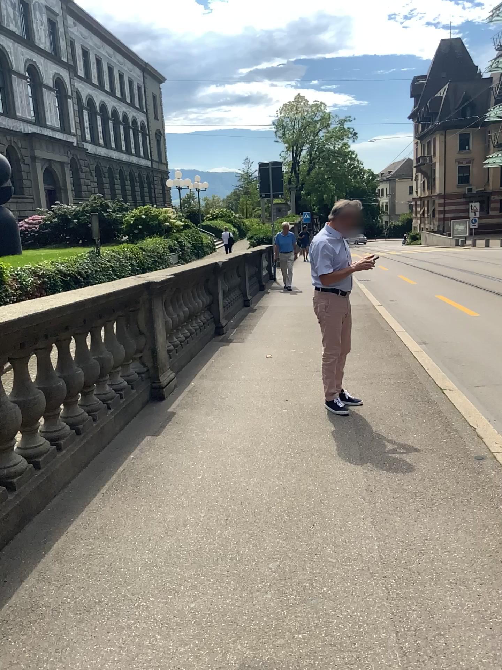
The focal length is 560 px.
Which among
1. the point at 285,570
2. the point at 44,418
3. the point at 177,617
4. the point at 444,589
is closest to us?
the point at 177,617

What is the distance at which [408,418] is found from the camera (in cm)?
418

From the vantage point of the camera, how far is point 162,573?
2359 millimetres

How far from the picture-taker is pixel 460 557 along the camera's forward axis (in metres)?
2.44

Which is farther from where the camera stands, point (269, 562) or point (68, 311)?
point (68, 311)

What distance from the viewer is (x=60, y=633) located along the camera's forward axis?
6.61 ft

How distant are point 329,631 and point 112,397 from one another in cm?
251

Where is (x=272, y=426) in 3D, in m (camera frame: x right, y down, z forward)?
(0.16, 0.72, 4.06)

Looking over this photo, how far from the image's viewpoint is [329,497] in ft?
9.92

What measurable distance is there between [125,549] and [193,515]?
1.36 ft

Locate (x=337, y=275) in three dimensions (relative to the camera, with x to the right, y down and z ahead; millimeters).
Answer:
(672, -406, 4285)

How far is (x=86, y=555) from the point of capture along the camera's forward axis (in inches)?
98.1

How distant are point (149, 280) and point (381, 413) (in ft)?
7.12

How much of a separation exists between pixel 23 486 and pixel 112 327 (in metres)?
1.62

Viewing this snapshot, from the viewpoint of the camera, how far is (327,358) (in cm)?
449

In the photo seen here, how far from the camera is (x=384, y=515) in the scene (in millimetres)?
2824

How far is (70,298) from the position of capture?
3273mm

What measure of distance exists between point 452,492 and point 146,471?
5.77ft

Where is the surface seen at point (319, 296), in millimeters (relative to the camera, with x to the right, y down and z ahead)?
(541, -250, 4367)

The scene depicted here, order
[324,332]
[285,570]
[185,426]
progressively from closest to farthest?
[285,570], [185,426], [324,332]

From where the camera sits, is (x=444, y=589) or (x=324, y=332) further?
(x=324, y=332)

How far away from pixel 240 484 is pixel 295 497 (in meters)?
0.34
